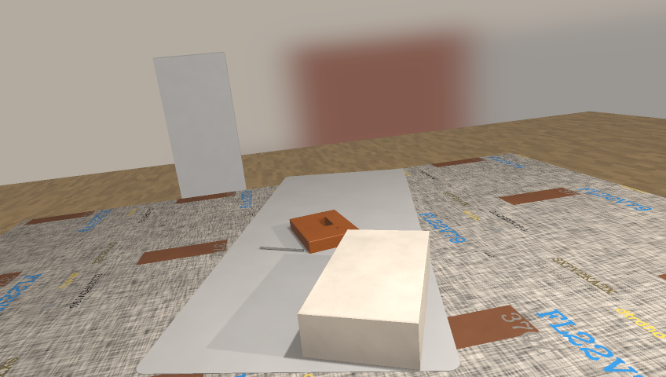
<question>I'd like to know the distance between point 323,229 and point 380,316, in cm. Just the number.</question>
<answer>26.9</answer>
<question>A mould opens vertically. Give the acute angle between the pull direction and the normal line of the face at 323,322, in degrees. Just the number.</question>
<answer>90</answer>
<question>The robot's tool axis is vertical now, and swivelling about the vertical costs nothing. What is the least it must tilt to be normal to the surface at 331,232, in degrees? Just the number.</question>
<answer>1</answer>
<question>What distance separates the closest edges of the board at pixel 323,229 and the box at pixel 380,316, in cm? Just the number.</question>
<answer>5.0</answer>
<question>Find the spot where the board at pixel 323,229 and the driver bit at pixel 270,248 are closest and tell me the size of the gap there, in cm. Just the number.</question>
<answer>0.5</answer>
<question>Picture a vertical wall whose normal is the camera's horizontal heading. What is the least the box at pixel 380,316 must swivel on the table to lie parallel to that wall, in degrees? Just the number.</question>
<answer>75</answer>
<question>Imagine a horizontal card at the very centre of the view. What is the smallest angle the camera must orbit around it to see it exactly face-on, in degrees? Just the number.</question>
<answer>74</answer>
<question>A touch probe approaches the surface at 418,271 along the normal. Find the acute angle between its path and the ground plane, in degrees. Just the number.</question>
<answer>89</answer>
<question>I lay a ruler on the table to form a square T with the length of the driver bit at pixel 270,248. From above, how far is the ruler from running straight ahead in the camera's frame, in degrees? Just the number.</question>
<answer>19</answer>
